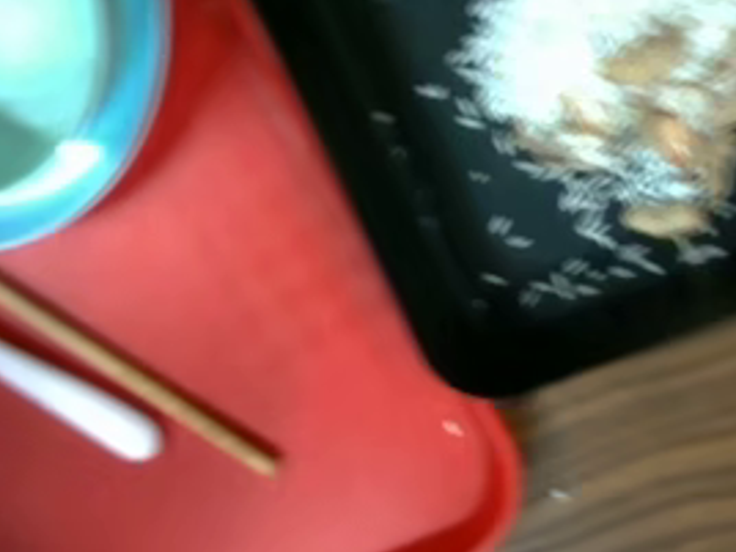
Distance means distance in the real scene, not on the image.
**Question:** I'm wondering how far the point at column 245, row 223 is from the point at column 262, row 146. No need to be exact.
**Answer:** 3 cm.

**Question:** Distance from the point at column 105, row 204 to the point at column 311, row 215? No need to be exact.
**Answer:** 8 cm.

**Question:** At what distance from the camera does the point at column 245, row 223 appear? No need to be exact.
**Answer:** 34 cm.

